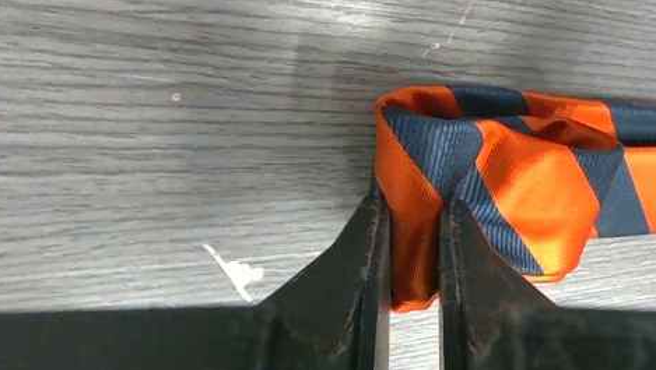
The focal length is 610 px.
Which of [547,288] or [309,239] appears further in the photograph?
[547,288]

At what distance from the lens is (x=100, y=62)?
0.129m

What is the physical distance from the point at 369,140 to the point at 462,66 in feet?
0.104

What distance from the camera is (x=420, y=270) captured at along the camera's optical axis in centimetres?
13.8

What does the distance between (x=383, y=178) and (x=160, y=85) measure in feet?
0.172

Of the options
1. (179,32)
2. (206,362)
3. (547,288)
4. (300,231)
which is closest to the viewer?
(206,362)

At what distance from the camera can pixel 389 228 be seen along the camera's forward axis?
13.6 cm

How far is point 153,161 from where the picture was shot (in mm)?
143

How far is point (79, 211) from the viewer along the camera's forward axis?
14.4 centimetres

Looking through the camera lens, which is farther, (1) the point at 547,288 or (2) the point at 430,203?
(1) the point at 547,288

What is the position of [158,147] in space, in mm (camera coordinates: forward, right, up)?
(142, -37, 9)

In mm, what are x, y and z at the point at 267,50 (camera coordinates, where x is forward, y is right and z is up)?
(139, -13, 31)

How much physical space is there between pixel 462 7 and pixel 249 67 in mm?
56

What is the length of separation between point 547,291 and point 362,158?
0.335 feet

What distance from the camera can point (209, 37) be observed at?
133 mm

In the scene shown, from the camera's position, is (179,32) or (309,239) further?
(309,239)

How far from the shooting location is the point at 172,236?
6.08 inches

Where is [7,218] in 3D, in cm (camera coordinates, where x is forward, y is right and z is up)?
(14.0, -6.7, -0.7)

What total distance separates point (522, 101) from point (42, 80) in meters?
0.116

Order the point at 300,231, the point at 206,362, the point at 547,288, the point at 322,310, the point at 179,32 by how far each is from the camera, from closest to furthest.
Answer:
the point at 206,362
the point at 322,310
the point at 179,32
the point at 300,231
the point at 547,288

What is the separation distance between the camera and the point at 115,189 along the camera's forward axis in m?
0.144

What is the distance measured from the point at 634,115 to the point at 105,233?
0.156 meters

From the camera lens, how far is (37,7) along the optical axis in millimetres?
121
